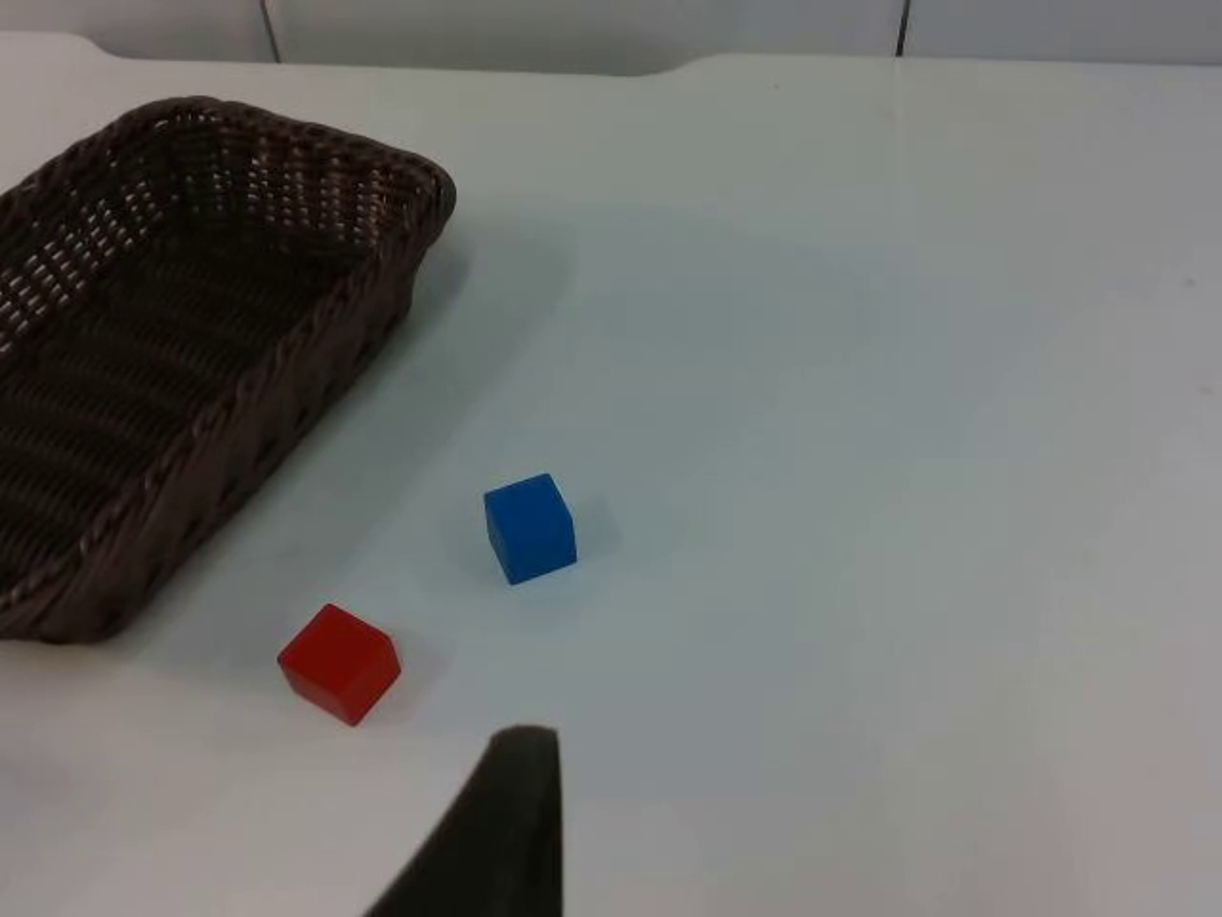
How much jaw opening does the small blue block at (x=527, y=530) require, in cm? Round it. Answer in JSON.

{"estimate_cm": 4}

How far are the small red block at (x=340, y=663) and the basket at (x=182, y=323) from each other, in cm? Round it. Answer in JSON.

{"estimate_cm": 23}

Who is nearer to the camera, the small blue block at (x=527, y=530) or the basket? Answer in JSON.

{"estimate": "small blue block"}

